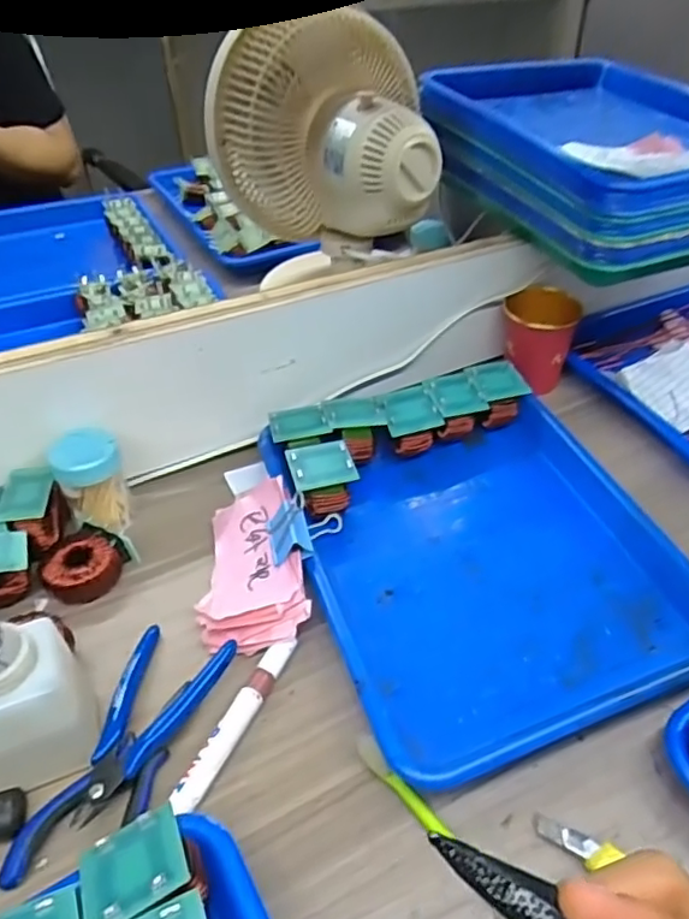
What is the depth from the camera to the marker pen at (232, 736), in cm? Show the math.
Edges: (291, 639), (175, 815)
Real size across the line of sight ~ 12.4 cm
Size in pixels = sqrt((291 - 175)**2 + (815 - 639)**2) = 211 px
Focal length ~ 670 px
Depth = focal length * real size / size in pixels = 670 * 12.4 / 211 = 39.4 cm
